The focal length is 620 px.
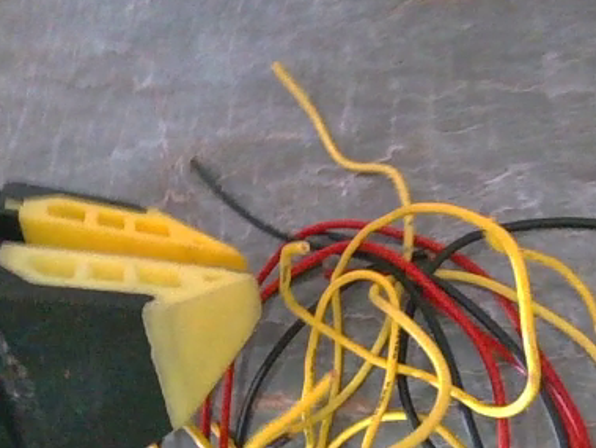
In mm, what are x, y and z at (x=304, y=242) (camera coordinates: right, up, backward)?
(3, -7, -235)

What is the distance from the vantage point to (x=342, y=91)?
254 millimetres

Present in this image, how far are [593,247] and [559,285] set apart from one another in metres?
0.016

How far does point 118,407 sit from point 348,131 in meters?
0.148

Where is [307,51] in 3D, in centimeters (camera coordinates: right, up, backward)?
(0.4, 7.4, -27.0)

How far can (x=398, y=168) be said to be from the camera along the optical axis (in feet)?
0.759

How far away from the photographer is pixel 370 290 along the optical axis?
20.1 cm

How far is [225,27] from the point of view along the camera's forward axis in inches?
11.71

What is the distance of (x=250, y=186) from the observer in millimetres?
262

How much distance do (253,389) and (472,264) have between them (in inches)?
3.64

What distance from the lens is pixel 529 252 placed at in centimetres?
19.7

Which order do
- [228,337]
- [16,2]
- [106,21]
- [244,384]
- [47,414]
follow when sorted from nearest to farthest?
[47,414] < [228,337] < [244,384] < [106,21] < [16,2]

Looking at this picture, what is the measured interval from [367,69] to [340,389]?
127 millimetres

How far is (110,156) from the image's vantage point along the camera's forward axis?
308 mm

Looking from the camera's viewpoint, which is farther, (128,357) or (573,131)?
(573,131)

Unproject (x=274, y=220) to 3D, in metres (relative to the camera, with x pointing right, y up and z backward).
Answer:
(-0.009, 0.001, -0.251)

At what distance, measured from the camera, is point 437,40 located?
240mm

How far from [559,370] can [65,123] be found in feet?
0.886

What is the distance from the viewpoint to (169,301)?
0.136 m

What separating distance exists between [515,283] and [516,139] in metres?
0.052

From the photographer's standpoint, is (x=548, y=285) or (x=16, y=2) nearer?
(x=548, y=285)

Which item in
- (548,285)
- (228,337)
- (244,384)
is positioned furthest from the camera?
(244,384)
